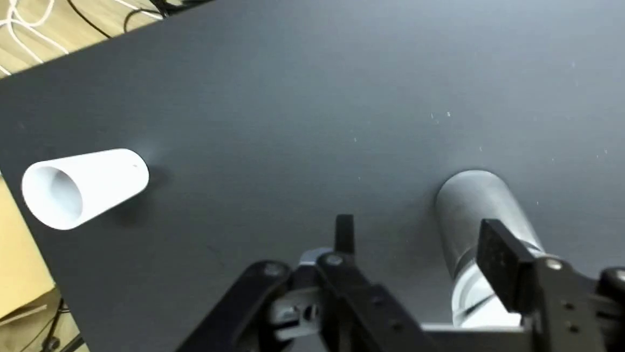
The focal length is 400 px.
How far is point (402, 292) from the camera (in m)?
0.565
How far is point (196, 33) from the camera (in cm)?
50.2
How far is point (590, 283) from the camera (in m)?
0.125
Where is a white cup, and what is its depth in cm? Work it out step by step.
Position in the image: (58, 185)
Opposite edges: (80, 155), (91, 218)
Size in the image = sqrt((91 - 80)**2 + (218 - 155)**2) = 64 px
Physical size ~ 8.1 cm
Distance = focal length * physical size / size in the image = 400 * 8.1 / 64 = 50.6 cm
